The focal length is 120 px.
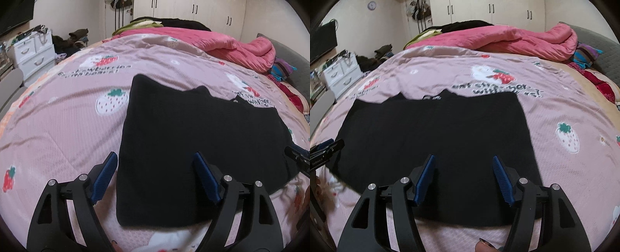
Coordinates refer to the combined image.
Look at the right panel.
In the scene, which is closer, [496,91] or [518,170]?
[518,170]

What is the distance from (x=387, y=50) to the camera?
1505 mm

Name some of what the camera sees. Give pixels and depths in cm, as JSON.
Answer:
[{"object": "rumpled pink quilt", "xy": [513, 40], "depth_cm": 65.1}]

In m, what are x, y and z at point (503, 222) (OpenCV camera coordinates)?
(0.042, 0.101, 0.092)

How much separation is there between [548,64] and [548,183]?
637mm

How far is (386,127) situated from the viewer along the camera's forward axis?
198 mm

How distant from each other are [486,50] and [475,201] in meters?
0.816

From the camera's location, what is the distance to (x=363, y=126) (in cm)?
19.5

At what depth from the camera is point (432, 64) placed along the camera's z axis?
1.443 feet

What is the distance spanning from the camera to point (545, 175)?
12.8 cm

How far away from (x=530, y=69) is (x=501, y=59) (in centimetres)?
15.8

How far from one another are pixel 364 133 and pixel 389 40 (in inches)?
114.60

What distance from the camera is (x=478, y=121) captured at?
0.193 meters

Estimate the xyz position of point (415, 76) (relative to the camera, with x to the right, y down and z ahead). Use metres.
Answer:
(-0.178, -0.183, 0.375)

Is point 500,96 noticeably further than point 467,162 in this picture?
Yes

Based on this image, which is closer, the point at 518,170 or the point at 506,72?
the point at 518,170

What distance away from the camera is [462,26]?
2.248 feet

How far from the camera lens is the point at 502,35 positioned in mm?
595
